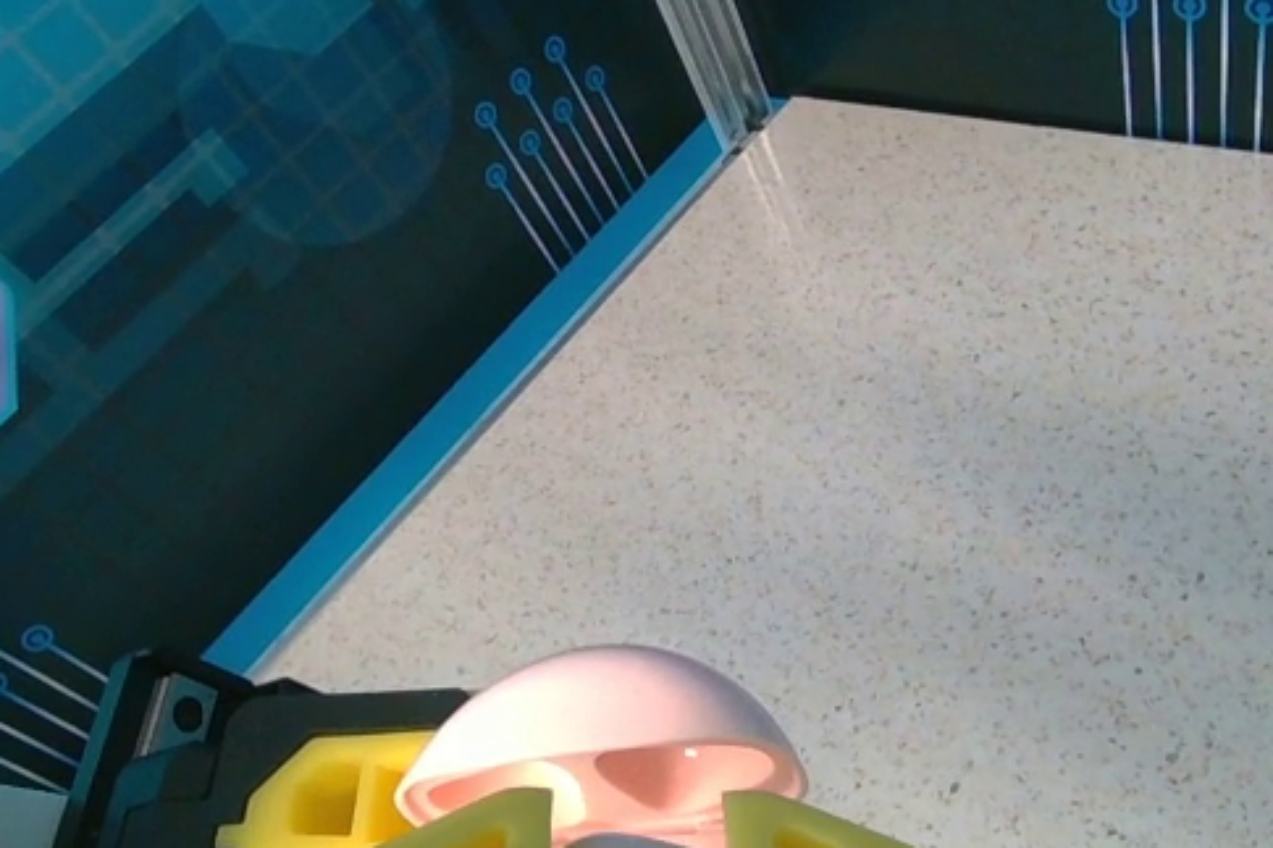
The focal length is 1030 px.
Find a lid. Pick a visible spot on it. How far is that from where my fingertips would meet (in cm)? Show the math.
Where the fingertips would meet: at (641, 844), depth ~ 9.3 cm
Lid: at (636, 739), depth ~ 10.5 cm
Forward = object depth - fingertip depth = 10.5 - 9.3 = 1.2 cm
Right of the fingertips ~ 0.0 cm
Down from the fingertips ~ -0.6 cm
Total distance = sqrt(forward**2 + right**2 + down**2) = sqrt(1.2**2 + 0.0**2 + (-0.6)**2) = 1.3 cm
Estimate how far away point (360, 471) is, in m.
0.75
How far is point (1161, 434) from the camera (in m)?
0.49
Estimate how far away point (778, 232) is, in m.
0.71
